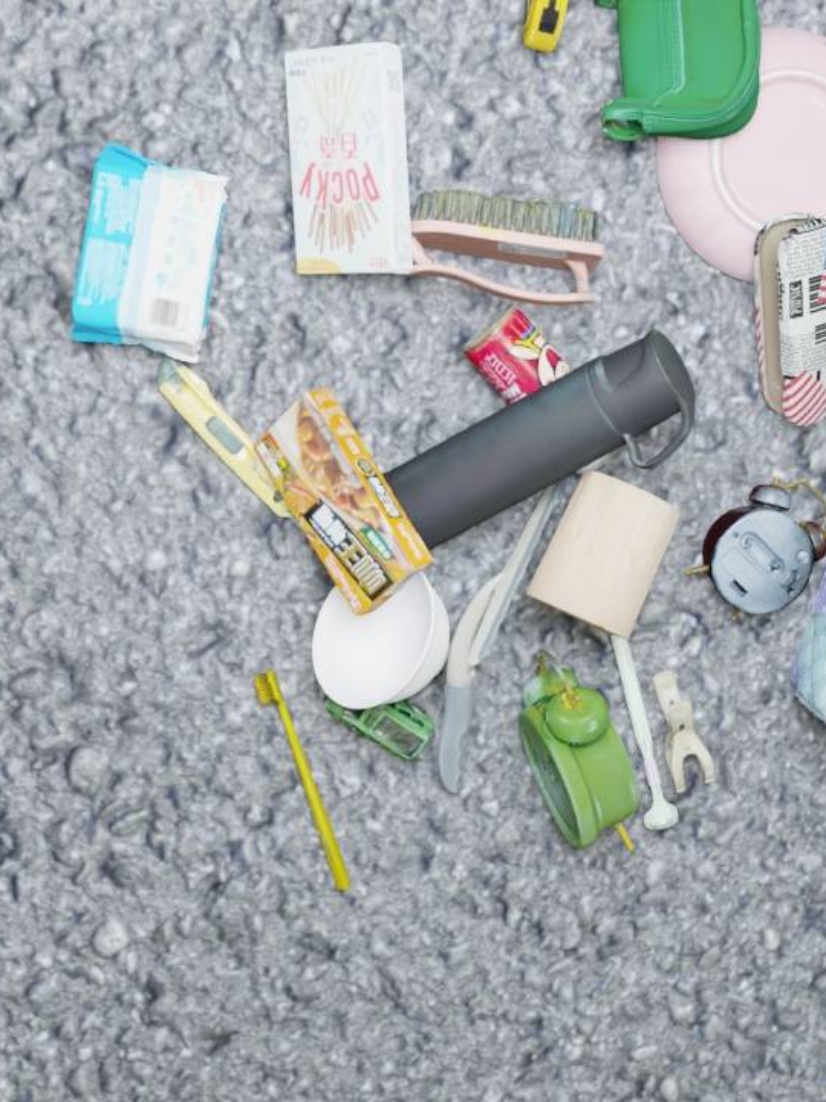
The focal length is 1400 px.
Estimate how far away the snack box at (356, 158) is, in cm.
100.3
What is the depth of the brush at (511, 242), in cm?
103.3
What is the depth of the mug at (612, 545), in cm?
106.1
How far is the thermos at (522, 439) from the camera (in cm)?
101.2
